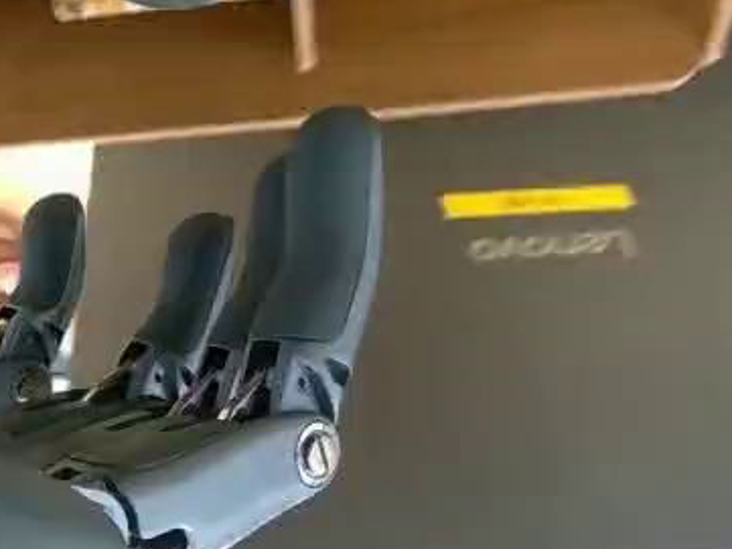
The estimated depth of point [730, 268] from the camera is 35.0 cm.
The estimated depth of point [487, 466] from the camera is 29.1 cm.
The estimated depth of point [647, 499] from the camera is 28.7 cm.
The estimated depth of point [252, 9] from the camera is 22.2 cm.
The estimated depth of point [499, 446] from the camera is 29.6 cm.
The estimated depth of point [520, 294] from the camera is 33.8 cm.
